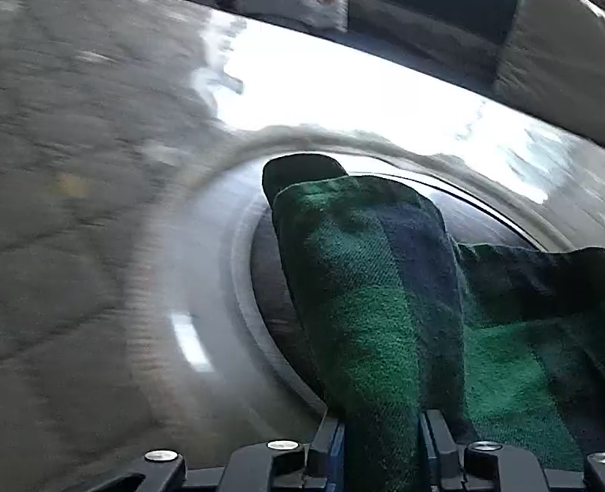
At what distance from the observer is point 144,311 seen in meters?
0.23

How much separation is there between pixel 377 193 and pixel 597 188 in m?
0.41

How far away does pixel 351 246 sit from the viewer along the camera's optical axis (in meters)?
0.18

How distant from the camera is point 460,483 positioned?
9.9cm

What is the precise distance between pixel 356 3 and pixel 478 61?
475 mm

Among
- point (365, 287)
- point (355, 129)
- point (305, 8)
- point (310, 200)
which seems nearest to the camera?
point (365, 287)

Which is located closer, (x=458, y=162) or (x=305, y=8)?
(x=458, y=162)

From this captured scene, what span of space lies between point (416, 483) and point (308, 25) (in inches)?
61.54

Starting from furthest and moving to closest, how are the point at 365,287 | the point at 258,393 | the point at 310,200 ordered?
the point at 258,393 → the point at 310,200 → the point at 365,287

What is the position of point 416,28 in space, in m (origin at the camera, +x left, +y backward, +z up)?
(-0.369, -1.797, 0.754)

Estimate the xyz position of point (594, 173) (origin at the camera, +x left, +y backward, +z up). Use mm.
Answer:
(-307, -535, 82)

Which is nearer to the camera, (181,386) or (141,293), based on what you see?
(181,386)

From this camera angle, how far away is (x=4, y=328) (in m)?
0.20

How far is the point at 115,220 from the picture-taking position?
0.880 ft

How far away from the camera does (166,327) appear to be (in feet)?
0.75

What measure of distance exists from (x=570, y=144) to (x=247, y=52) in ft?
1.20

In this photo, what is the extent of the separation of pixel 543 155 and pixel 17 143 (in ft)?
1.50

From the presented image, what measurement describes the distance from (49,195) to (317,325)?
17.8 centimetres

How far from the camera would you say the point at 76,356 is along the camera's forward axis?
0.667 ft

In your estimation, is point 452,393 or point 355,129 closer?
point 452,393

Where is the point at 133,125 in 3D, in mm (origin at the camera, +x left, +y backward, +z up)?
(108, -337, 76)

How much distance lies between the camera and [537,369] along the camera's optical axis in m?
0.20

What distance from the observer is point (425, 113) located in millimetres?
490
